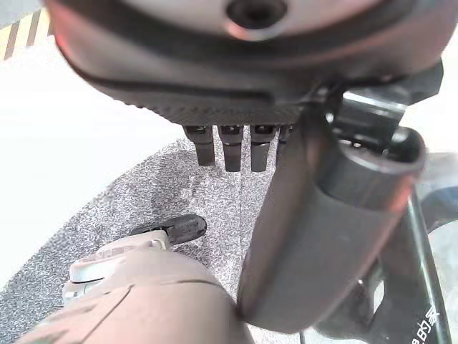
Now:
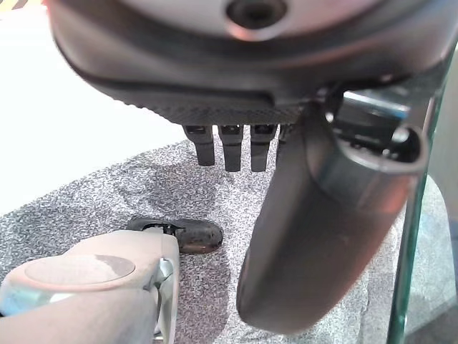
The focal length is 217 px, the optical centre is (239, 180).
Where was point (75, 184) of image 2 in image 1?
[75, 216]
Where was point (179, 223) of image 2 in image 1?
[170, 223]
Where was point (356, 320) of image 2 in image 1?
hidden
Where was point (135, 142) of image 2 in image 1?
[112, 168]
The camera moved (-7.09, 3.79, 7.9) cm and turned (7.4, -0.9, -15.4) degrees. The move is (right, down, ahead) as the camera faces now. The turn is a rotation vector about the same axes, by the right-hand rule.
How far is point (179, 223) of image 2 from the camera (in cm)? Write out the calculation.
Match in image 1: (170, 223)
Lens distortion: small
With the camera's turn undone = (170, 223) rotated by (-7.4, 0.9, 15.4) degrees = (159, 232)
Parallax in x = 159 − 179 = -20 px
Pixels from centre = 159 − 239 = -80 px
Depth = (focal length × move right − pixels from centre × move ahead) / parallax = (217 × (-7.09) − (-80) × 7.9) / (-20) = (-1538.53 − (-632)) / (-20) = -906.53 / (-20) = 45.3 cm
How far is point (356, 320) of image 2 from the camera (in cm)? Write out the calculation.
Match in image 1: hidden, so can't triangulate
Estimated depth ≈ 54.7 cm
